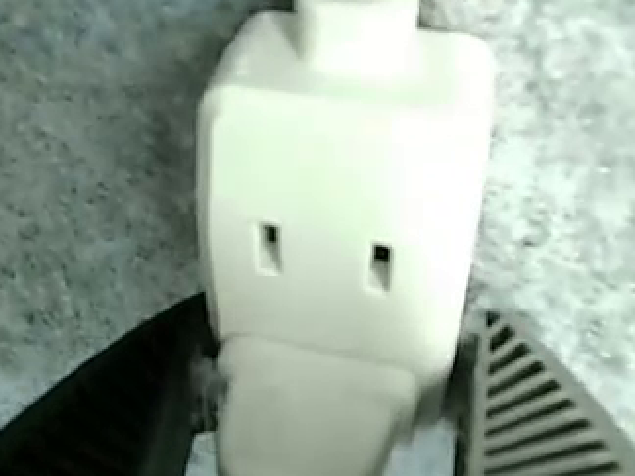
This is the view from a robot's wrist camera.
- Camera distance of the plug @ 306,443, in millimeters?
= 109
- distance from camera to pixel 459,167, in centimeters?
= 9.8
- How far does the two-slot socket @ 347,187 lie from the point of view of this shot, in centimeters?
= 10.0
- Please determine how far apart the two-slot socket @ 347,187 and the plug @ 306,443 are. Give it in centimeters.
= 3.2
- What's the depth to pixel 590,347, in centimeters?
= 13.3
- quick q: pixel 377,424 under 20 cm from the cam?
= yes
